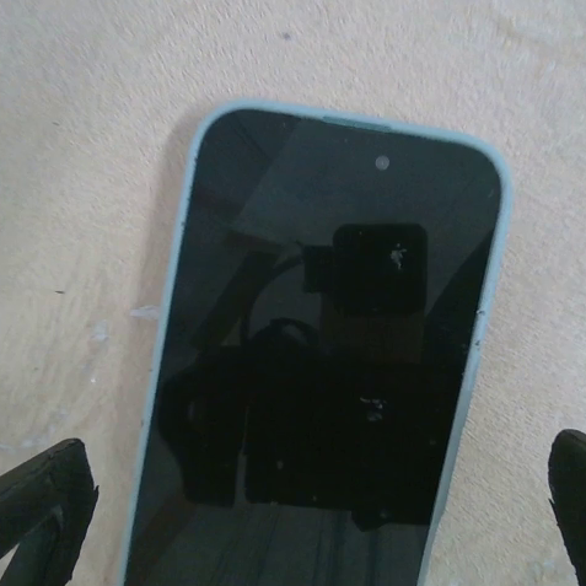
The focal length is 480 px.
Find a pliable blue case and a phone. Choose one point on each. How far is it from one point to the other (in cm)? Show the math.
Pliable blue case: pixel (240, 105), depth ≈ 11.1 cm
Phone: pixel (335, 258), depth ≈ 11.1 cm
Difference in the image plane ≈ 4.2 cm
Depth difference = 11.1 − 11.1 = 0.0 cm
Straight-line distance = √(difference in the image plane² + depth difference²) = √(4.2² + 0.0²) = 4.2 cm
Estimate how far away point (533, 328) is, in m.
0.116
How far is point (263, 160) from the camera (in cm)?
11.1
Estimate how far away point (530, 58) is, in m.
0.113
